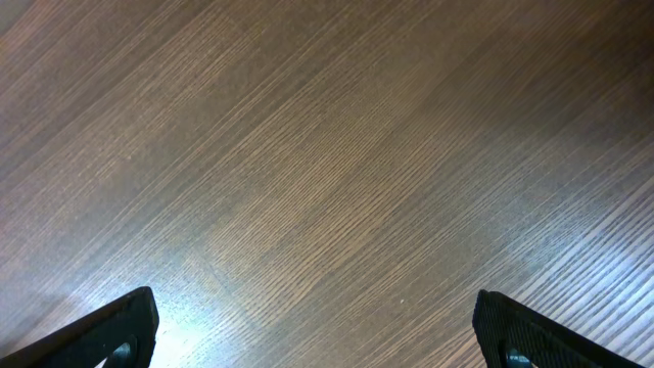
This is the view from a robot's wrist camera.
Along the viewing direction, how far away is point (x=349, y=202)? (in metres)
0.290
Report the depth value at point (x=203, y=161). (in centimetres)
30.3
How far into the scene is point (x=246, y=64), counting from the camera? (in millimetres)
303
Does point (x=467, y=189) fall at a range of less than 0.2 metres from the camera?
no
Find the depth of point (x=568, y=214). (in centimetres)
27.4
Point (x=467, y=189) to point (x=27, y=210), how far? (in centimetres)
41.1
